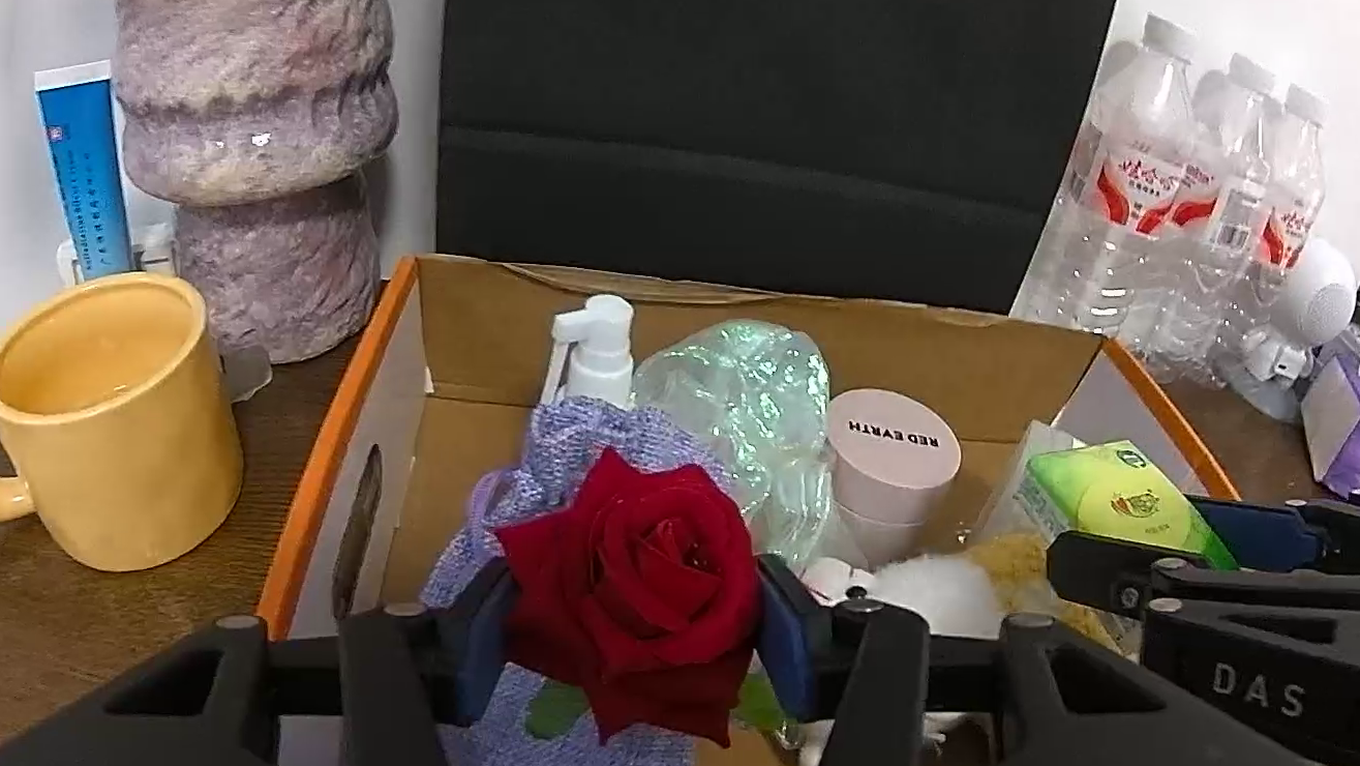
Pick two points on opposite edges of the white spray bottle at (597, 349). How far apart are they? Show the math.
Actual size ≈ 2.4 cm
Edge pixels: (551, 348), (631, 351)
Size in the image = √((631 − 551)² + (351 − 348)²) = 80 px
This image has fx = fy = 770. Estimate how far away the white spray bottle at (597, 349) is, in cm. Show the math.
Distance from the camera = focal length × actual size / size in the image = 770 × 2.4 / 80 = 23.1 cm
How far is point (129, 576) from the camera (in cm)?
24.0
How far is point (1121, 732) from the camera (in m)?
0.060
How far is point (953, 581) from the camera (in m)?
0.210
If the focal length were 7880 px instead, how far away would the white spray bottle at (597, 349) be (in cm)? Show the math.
Distance from the camera = focal length × actual size / size in the image = 7880 × 2.4 / 80 = 236.4 cm
